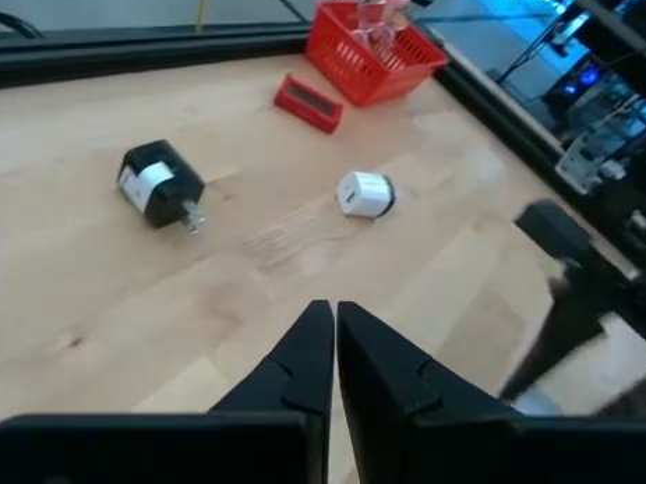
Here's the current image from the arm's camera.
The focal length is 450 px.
how wide is the black cylinder located at [159, 186], more than 80 millimetres? No.
What is the longest measurement of the black cylinder located at [159, 186]? 56 millimetres.
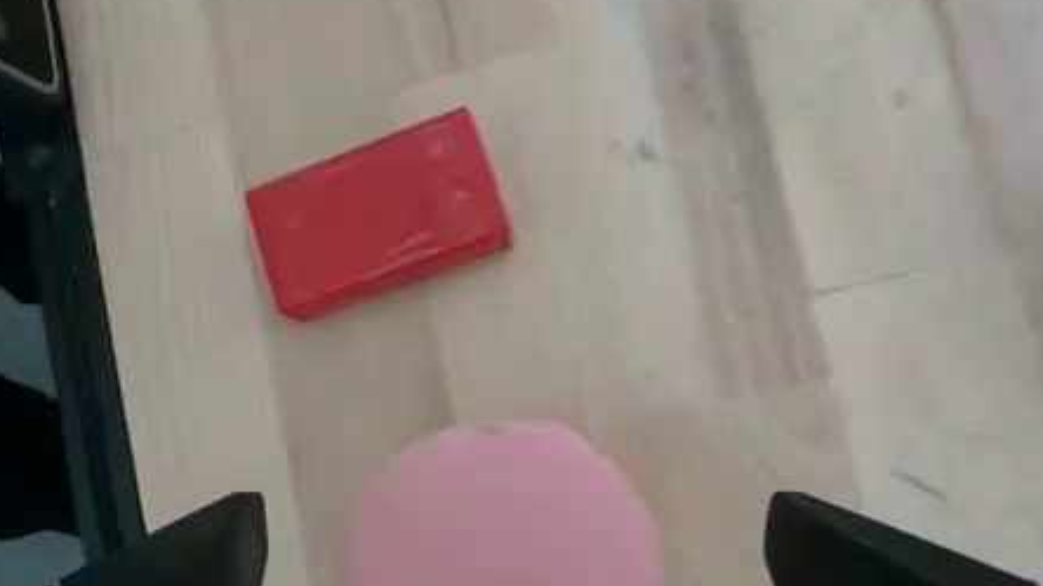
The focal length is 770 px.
how wide is the red flat block located at [380, 212], more than 60 millimetres? No.
What is the longest measurement of the red flat block located at [380, 212]? 61 millimetres.
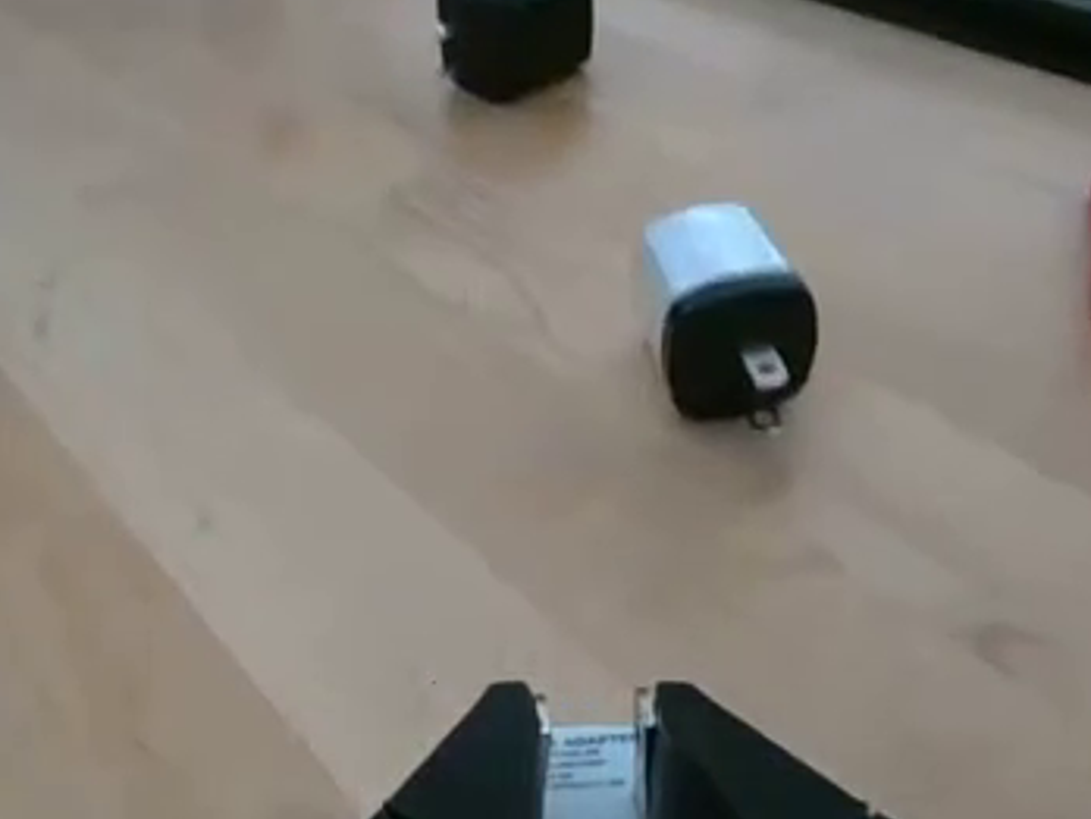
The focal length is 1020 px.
how wide is the white-and-black plug located at [732, 305], more than 70 millimetres? No.
What is the longest measurement of the white-and-black plug located at [732, 305]? 45 millimetres.
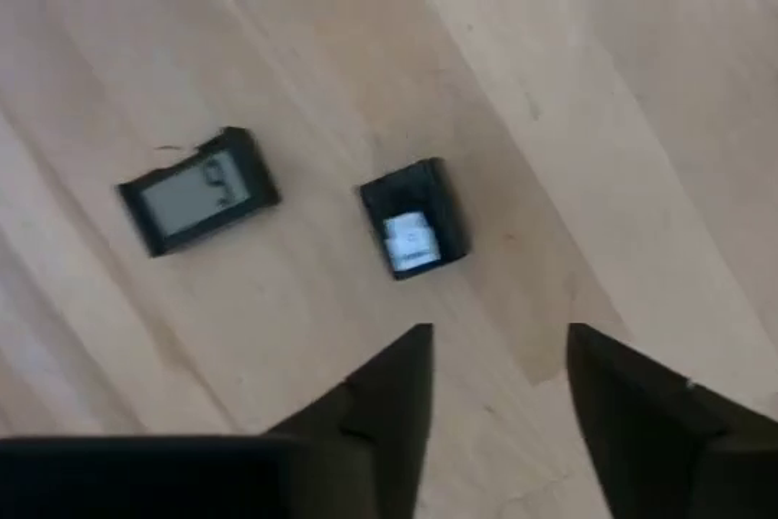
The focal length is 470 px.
how wide is the grey display located at [193, 195], more than 59 millimetres? No.
What is the longest measurement of the grey display located at [193, 195]? 63 millimetres.
